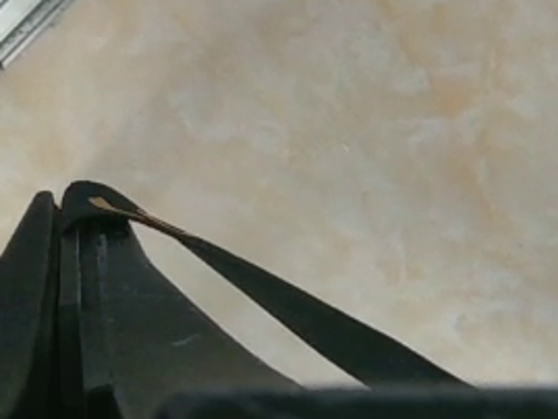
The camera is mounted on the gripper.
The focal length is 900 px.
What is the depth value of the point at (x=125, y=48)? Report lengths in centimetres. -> It's 31.0 centimetres away.
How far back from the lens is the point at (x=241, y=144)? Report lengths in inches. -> It's roughly 12.5 inches from the lens.
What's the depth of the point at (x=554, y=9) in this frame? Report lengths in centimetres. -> It's about 32.0 centimetres away.
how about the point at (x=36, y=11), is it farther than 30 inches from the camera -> No
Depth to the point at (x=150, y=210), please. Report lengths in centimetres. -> Maybe 32.0 centimetres.
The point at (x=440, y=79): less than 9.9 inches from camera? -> No
